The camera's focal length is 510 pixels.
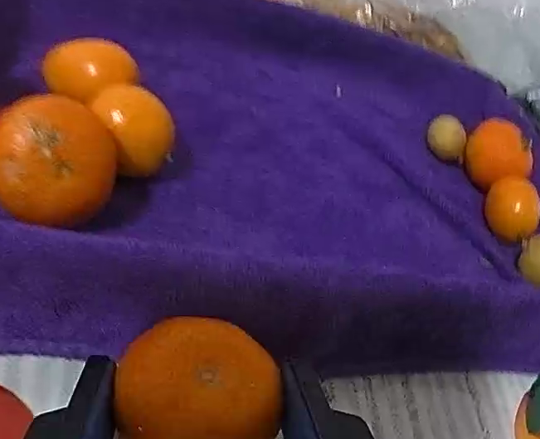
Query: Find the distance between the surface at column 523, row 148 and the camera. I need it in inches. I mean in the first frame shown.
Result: 10
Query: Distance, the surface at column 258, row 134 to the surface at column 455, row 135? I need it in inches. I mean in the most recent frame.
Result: 5
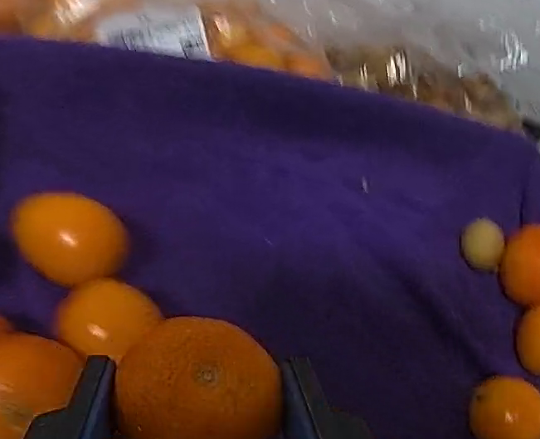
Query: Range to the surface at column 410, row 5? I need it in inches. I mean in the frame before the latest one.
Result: 14
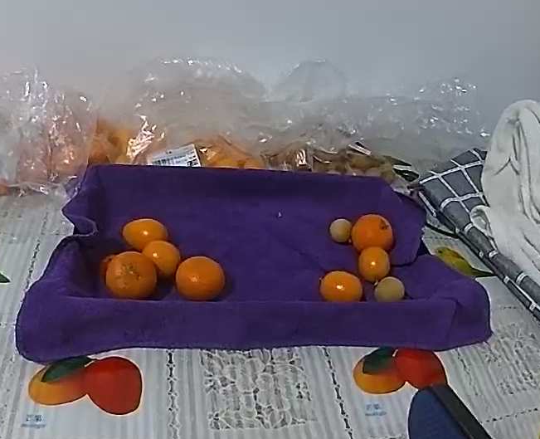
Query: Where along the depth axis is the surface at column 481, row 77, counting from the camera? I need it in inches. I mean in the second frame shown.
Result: 13
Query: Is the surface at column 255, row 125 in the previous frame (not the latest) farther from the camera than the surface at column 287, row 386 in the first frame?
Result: yep
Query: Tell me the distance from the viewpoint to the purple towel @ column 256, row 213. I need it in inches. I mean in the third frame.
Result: 21
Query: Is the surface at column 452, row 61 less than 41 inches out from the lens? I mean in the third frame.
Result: yep
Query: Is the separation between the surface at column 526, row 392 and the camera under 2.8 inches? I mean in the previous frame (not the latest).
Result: nope
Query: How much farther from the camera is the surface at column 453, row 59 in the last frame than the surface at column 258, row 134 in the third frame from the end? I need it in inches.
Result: 17
